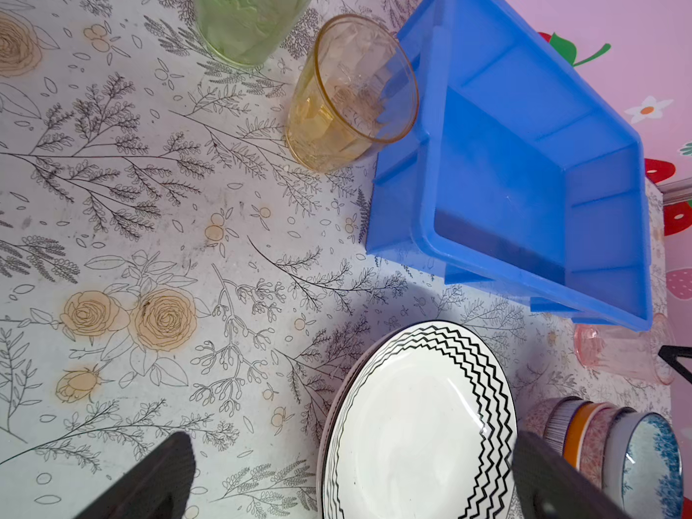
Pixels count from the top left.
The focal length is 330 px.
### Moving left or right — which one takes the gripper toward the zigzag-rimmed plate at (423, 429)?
right

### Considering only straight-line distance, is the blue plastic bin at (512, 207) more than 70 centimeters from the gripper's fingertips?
no

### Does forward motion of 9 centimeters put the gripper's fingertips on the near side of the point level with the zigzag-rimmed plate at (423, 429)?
yes

